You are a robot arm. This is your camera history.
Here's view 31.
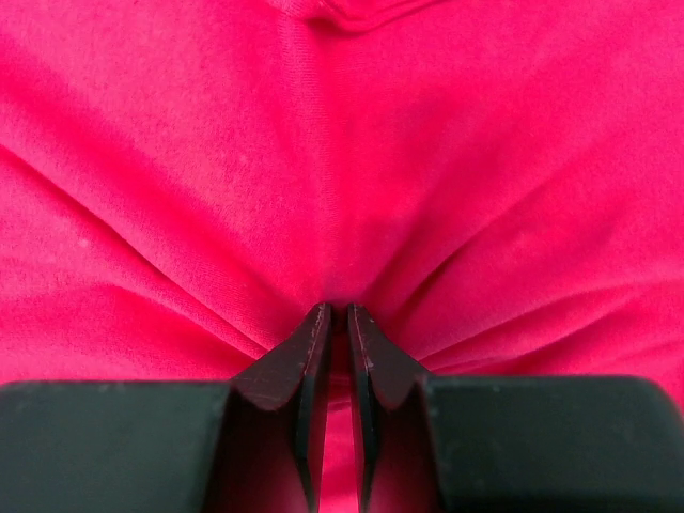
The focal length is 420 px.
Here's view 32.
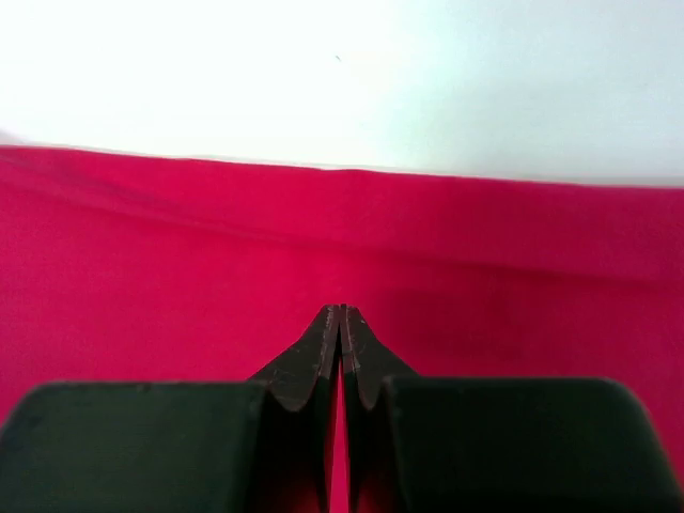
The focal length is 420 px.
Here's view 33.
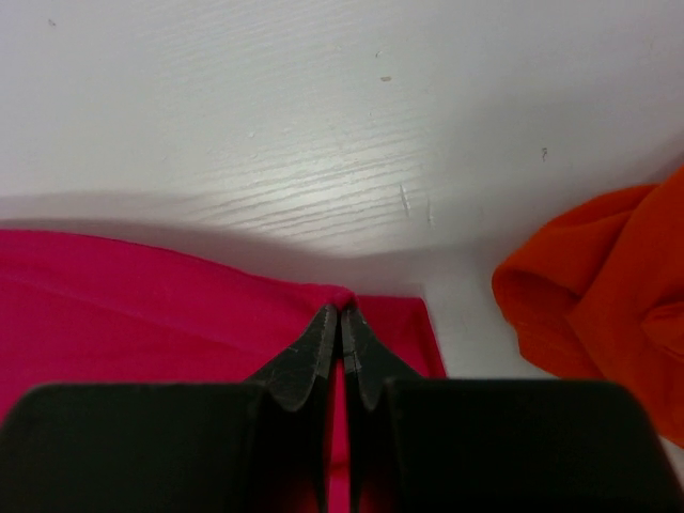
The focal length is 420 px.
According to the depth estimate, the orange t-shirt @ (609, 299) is 15.2 cm from the camera.
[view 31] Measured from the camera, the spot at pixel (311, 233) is 13.4 cm away.
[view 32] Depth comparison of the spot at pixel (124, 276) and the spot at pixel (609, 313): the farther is the spot at pixel (124, 276).
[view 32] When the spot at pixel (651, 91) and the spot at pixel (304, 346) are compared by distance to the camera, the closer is the spot at pixel (304, 346).
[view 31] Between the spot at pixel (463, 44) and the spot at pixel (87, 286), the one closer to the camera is the spot at pixel (463, 44).
